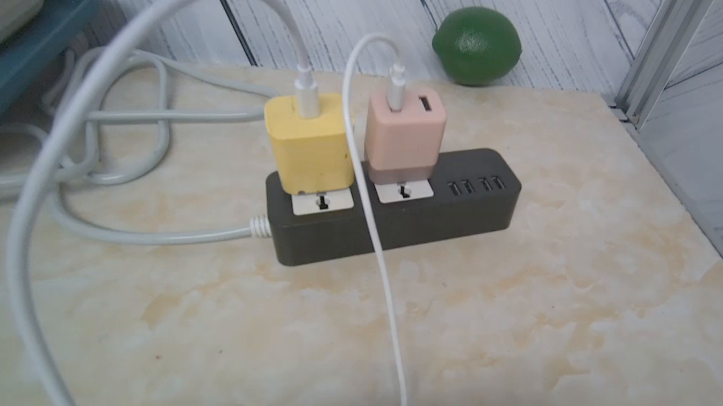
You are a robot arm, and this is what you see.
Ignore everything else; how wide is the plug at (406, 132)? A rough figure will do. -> My estimate is 0.04 meters.
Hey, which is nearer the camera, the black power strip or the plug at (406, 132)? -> That would be the plug.
